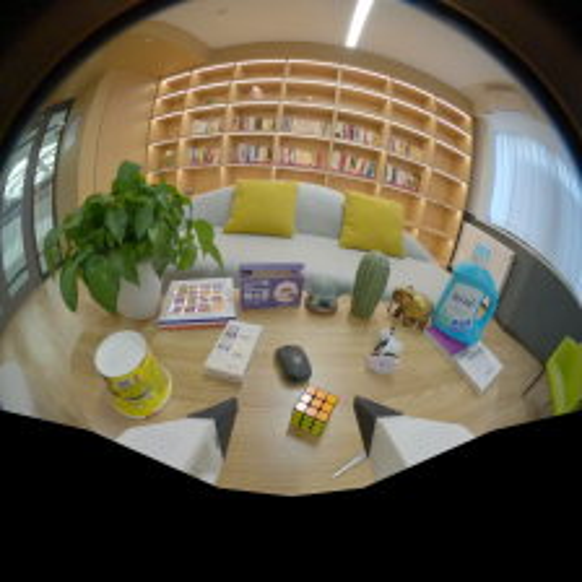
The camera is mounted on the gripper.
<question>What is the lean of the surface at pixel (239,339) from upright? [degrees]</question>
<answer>88</answer>
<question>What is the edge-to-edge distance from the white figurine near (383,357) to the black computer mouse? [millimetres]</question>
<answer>124</answer>
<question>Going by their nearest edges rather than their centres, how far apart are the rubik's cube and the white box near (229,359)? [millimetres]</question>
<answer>111</answer>
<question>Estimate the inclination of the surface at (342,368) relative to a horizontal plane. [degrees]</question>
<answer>0</answer>
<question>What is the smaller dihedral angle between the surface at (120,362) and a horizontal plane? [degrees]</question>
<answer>1</answer>
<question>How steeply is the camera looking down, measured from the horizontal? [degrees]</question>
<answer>31</answer>
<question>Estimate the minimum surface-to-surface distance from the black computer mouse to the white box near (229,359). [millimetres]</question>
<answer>42</answer>
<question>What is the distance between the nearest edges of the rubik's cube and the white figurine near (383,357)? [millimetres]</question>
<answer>144</answer>
